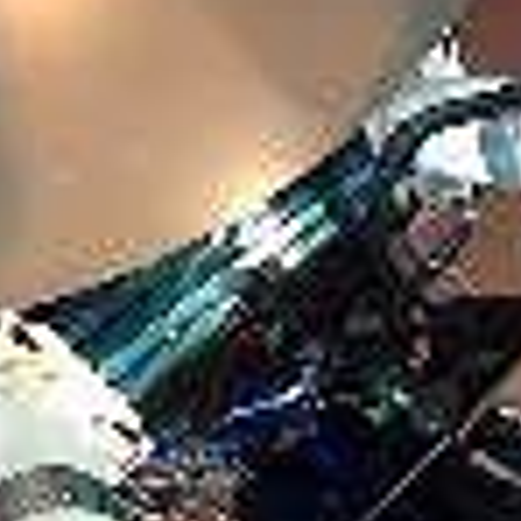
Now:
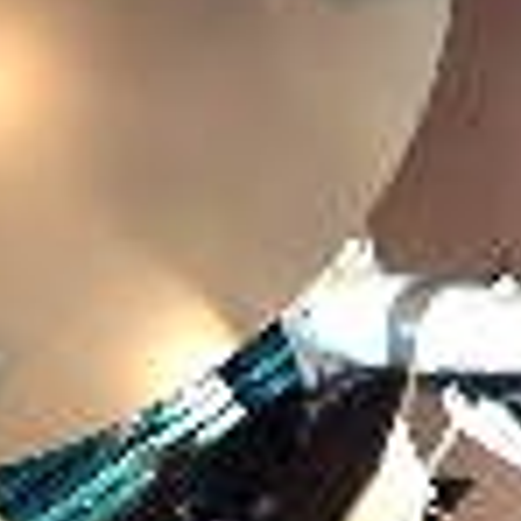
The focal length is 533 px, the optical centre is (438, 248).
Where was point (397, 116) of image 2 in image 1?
out of view
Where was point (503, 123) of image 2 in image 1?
out of view
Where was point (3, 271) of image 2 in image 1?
[67, 78]
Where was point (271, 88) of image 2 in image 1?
out of view
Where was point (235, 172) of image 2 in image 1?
out of view
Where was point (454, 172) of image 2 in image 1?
out of view
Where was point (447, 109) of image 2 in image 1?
out of view
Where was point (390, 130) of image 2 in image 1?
out of view
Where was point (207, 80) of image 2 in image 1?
out of view
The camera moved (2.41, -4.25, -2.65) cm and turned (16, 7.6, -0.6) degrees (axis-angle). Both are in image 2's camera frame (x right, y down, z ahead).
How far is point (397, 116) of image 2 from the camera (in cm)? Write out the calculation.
Match in image 1: out of view, so can't triangulate
Depth by eye ≈ 51.8 cm
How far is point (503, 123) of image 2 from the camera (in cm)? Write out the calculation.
Match in image 1: out of view, so can't triangulate
Depth by eye ≈ 205.3 cm
